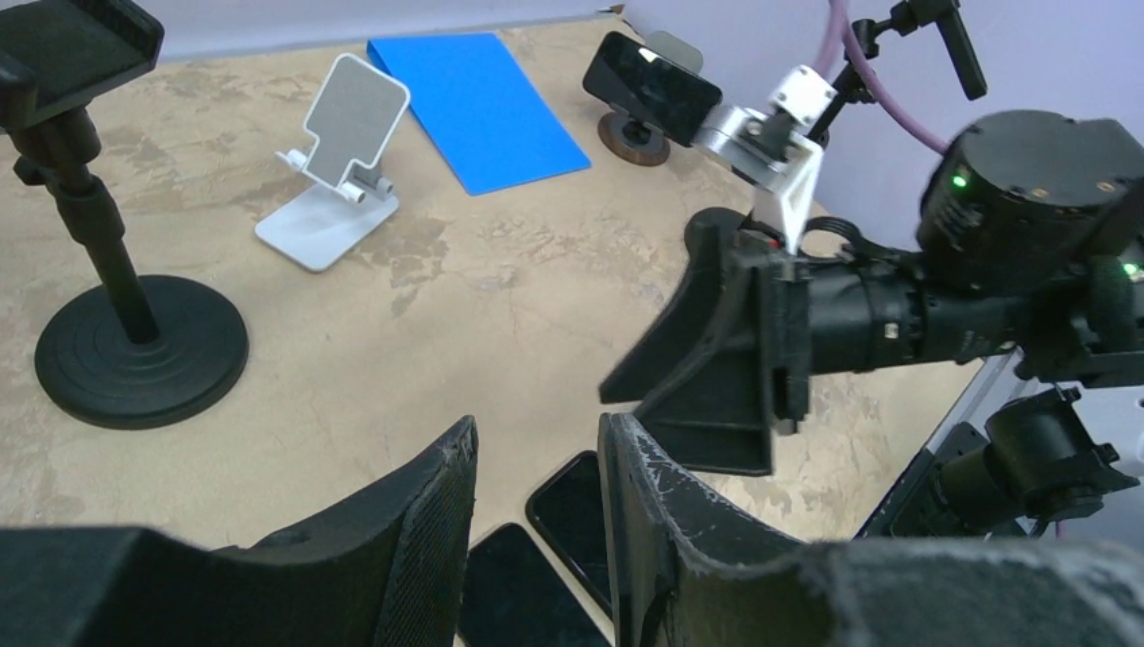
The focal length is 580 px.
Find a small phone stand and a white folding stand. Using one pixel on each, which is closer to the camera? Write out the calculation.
Small phone stand: at (633, 140), depth: about 68.8 cm
White folding stand: at (312, 219), depth: about 47.6 cm
Depths: 47.6 < 68.8
Closer to the camera: white folding stand
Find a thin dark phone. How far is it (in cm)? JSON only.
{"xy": [633, 80], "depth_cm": 62.6}
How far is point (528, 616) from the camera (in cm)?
36.0
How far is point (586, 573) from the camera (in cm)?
38.7
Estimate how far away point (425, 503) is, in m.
0.091
